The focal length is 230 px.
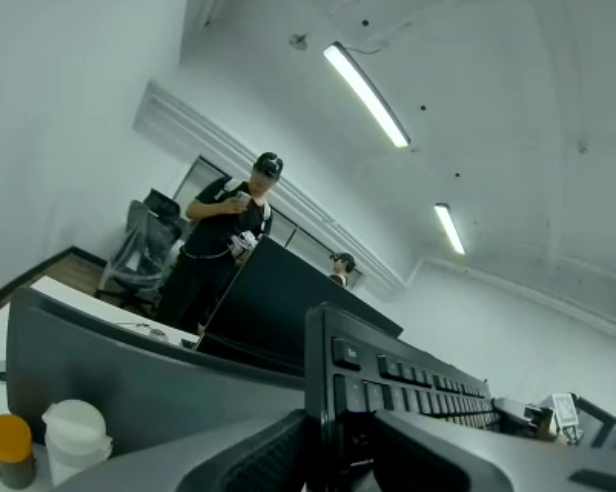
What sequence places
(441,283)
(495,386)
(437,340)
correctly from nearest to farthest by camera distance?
1. (495,386)
2. (437,340)
3. (441,283)

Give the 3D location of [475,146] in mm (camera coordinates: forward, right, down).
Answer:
(2310, 1887, -1252)

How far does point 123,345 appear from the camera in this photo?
0.773 ft

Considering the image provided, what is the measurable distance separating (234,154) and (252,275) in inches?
109.29

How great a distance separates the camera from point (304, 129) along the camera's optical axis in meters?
3.213

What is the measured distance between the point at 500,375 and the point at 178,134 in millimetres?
5536

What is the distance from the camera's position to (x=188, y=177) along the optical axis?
2.977m

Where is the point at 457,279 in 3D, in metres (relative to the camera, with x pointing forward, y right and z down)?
(3.845, 2.806, 0.528)

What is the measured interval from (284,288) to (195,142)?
2991mm

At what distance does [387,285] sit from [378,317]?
416.3 centimetres

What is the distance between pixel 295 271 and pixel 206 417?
316 mm

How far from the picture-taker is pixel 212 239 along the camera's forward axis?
144.6 centimetres

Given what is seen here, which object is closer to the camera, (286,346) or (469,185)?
(286,346)

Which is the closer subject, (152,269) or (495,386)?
(152,269)

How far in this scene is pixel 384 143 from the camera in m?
3.167

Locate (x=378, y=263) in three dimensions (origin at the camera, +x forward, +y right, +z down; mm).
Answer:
(3916, 1223, 283)

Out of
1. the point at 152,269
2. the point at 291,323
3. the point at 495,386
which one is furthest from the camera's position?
the point at 495,386

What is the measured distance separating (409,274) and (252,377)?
4.994 meters

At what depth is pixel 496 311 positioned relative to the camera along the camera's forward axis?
3.034m

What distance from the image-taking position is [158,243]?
5.976 ft

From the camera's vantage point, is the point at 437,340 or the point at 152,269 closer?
the point at 152,269

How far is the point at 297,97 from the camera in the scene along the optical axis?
3.067 m

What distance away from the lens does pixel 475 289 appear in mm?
3491
